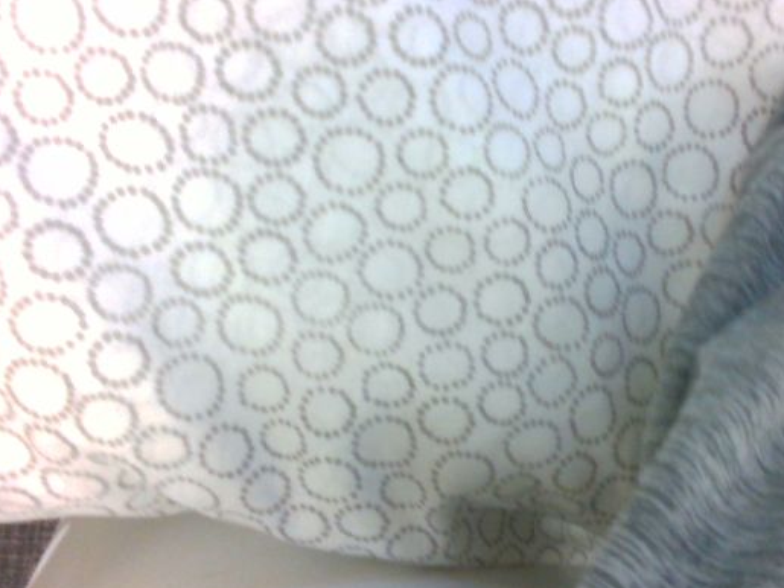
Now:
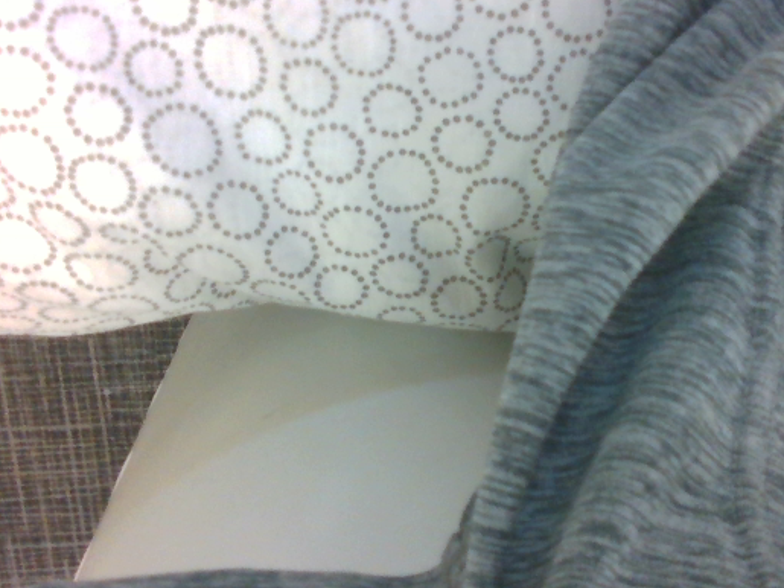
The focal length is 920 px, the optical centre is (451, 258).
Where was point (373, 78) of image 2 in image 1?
[378, 353]
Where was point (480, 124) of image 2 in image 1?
[464, 406]
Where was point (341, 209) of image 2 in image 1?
[322, 459]
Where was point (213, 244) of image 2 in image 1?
[195, 475]
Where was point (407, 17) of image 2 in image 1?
[419, 308]
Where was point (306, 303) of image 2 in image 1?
[268, 535]
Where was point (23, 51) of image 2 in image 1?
[64, 289]
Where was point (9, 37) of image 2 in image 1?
[55, 276]
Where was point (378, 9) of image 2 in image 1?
[395, 298]
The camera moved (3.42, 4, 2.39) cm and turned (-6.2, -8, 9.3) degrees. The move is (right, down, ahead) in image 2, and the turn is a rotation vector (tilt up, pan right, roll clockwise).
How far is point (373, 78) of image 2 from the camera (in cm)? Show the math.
Match in image 1: (378, 353)
Lens distortion: small
With the camera's turn undone = (378, 353) rotated by (6.2, 8, -9.3) degrees = (514, 253)
Parallax in y = 253 − 78 = 175 px
Pixels from centre = 253 − 258 = -5 px
Depth = (focal length × move down − pixels from centre × move ahead) / parallax = (920 × 4 − (-5) × 2.39) / 175 = (3680 − (-11.95)) / 175 = 3691.95 / 175 = 21.1 cm
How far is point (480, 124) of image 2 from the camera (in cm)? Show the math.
Match in image 1: (464, 406)
Lens distortion: small
With the camera's turn undone = (464, 406) rotated by (6.2, 8, -9.3) degrees = (608, 292)
Parallax in y = 292 − 124 = 168 px
Pixels from centre = 292 − 258 = 34 px
Depth = (focal length × move down − pixels from centre × move ahead) / parallax = (920 × 4 − 34 × 2.39) / 168 = (3680 − 81.26) / 168 = 3598.74 / 168 = 21.4 cm
